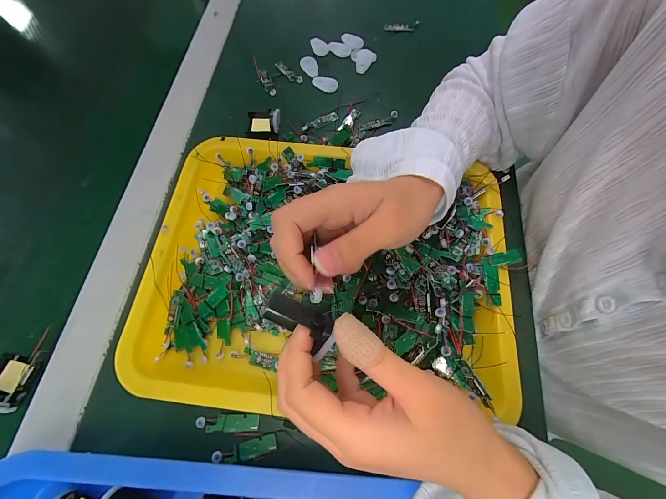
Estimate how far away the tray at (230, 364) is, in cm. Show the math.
Endpoints: (119, 336), (516, 336)
Physical size ≈ 38.3 cm
Size in pixels = 516 − 119 = 397 px
Focal length ≈ 290 px
Distance from the camera = focal length × physical size ÷ size in pixels = 290 × 38.3 ÷ 397 = 28.0 cm
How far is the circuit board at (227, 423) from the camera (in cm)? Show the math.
Endpoints: (194, 423), (259, 423)
Physical size ≈ 5.5 cm
Size in pixels = 259 − 194 = 65 px
Distance from the camera = focal length × physical size ÷ size in pixels = 290 × 5.5 ÷ 65 = 24.5 cm
